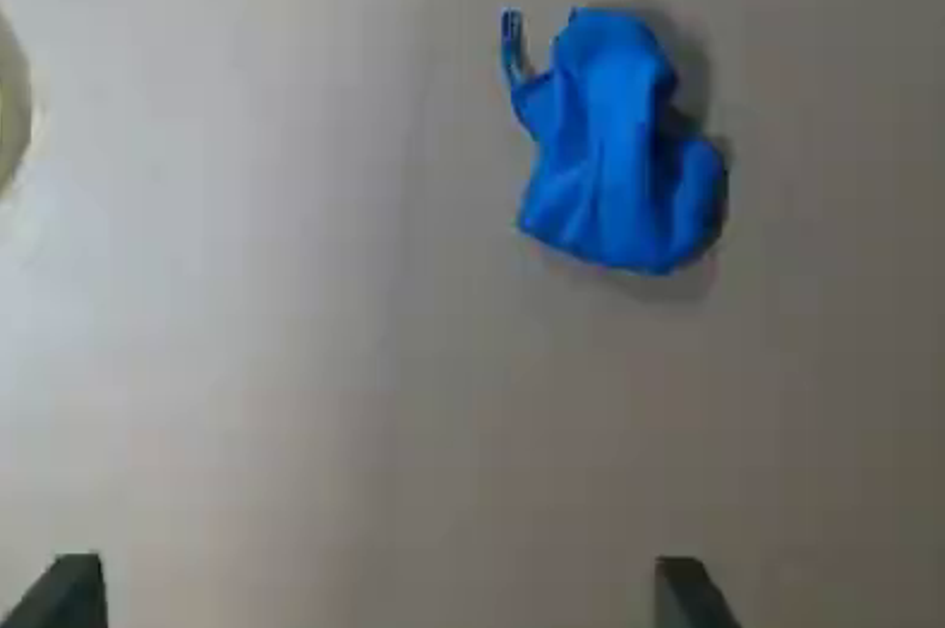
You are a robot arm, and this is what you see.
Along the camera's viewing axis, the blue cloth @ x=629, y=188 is five hundred forty-one millimetres out.
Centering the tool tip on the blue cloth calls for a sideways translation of one hundred nineteen millimetres to the right.
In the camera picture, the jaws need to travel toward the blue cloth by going up.
